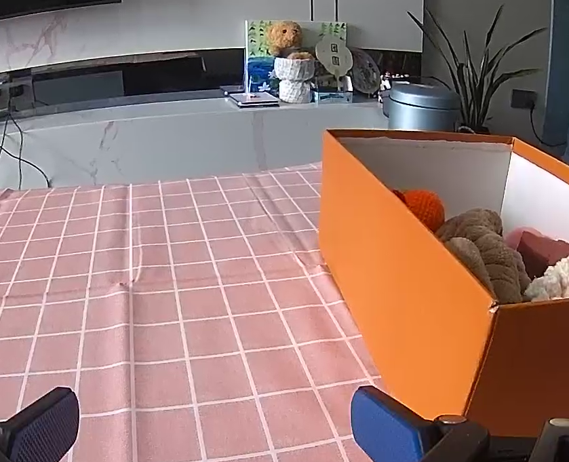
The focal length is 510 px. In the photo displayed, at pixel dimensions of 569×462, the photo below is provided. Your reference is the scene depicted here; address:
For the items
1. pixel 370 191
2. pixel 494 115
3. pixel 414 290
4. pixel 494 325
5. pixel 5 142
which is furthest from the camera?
pixel 494 115

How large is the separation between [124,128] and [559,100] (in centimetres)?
196.8

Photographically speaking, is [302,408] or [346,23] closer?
[302,408]

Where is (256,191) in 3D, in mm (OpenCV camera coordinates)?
(-33, -48, 614)

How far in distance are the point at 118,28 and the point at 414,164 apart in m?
1.477

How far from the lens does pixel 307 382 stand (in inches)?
12.24

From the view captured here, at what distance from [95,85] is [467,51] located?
1.415m

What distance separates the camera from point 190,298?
1.299ft

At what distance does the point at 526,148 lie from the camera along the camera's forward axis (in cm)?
44.9

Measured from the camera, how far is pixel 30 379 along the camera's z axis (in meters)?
0.296

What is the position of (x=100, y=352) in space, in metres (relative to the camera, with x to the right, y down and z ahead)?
(-0.127, 0.084, 0.328)

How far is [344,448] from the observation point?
260 mm

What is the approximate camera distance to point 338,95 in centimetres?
174.3

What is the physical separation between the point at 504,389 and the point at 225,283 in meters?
0.260

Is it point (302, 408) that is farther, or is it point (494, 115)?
point (494, 115)

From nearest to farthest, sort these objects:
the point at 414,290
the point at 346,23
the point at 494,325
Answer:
the point at 494,325 → the point at 414,290 → the point at 346,23

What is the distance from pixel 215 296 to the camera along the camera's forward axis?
400mm

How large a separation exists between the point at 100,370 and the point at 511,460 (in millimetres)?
285

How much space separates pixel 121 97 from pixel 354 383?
1.637 meters

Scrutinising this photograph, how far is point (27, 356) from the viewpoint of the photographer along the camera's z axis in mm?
318

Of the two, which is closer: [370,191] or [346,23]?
[370,191]

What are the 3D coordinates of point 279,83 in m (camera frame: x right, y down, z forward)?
(-0.010, -0.517, 1.736)

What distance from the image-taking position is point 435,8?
72.91 inches
